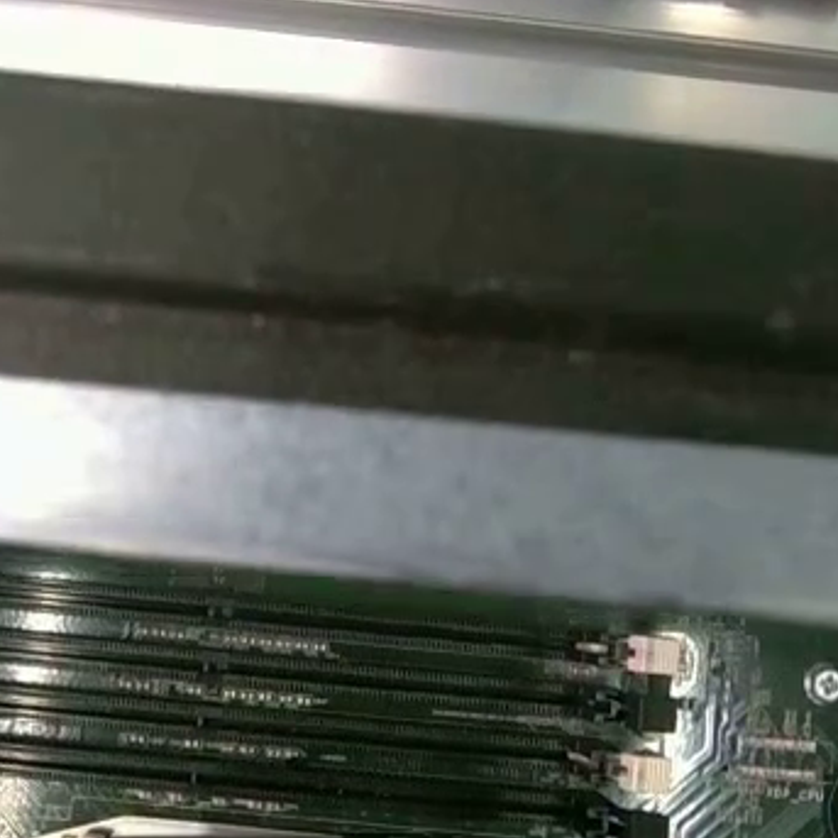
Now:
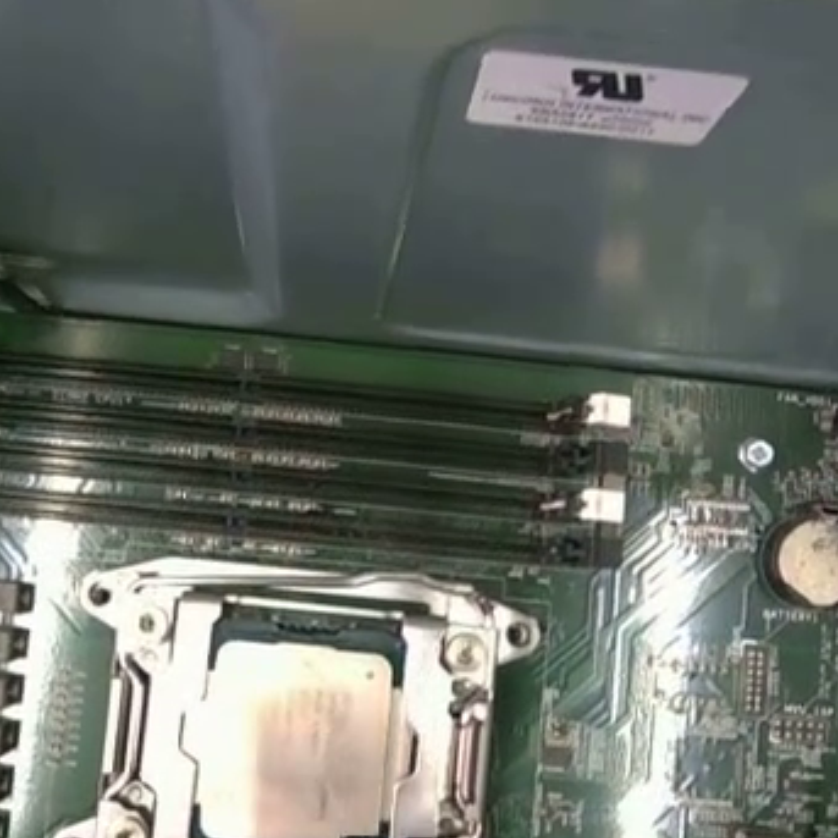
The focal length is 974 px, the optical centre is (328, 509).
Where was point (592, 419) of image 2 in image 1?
[633, 663]
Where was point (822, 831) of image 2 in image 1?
out of view
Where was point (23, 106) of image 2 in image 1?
out of view
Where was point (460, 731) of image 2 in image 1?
out of view
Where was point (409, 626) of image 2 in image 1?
out of view
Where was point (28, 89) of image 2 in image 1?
out of view
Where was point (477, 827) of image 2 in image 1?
out of view
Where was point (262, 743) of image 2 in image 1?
out of view
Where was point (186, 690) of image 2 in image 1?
out of view
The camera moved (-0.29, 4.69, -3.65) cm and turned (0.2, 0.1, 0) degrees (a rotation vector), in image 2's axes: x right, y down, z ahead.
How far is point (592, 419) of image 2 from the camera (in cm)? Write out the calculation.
In image 1: (633, 663)
Lens distortion: small
Without the rotation = (633, 663) rotated by (-0.2, -0.1, 0) degrees = (631, 666)
Disparity in y = 666 - 419 = 247 px
Pixels from centre = 666 - 509 = 157 px
Depth = (focal length · move down - pixels from centre · move ahead) / disparity = (974 · 4.69 - 157 · (-3.65)) / 247 = (4568.06 - (-573.05)) / 247 = 5141.11 / 247 = 20.8 cm
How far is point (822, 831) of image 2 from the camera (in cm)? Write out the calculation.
In image 1: out of view, so can't triangulate
Depth ≈ 21.6 cm
